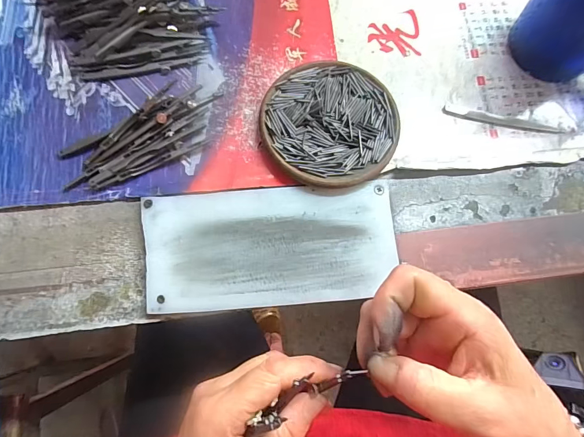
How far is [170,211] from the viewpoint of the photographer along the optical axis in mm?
287

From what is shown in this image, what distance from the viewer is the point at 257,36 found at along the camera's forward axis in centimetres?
33.4

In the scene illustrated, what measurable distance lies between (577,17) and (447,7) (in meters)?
0.110

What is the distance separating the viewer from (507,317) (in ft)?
3.119

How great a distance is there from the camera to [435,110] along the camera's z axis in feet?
1.070

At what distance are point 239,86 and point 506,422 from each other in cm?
29.9

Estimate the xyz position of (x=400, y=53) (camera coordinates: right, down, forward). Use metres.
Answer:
(0.102, -0.154, 0.338)

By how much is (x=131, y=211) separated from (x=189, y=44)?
0.157 meters

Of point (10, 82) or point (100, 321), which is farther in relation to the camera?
point (10, 82)

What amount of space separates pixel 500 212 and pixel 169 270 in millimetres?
277

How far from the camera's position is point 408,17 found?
0.348 m

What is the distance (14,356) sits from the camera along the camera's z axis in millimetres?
838

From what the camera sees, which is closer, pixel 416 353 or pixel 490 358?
pixel 490 358

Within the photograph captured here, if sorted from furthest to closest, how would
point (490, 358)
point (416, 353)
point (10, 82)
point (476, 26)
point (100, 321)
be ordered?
point (476, 26) > point (10, 82) > point (100, 321) > point (416, 353) > point (490, 358)

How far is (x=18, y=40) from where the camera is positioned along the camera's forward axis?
321 millimetres

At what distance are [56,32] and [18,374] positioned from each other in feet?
2.541

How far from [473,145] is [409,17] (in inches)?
5.56

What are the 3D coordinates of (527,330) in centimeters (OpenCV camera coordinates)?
(60.8, 29.1, 94.8)

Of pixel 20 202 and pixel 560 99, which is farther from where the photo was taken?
pixel 560 99

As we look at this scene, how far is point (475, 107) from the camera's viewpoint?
32.8 cm

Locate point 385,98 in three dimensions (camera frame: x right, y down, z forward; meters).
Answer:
(0.079, -0.102, 0.308)

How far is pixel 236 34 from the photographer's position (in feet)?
1.093

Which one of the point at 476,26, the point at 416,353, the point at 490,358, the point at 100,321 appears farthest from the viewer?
the point at 476,26
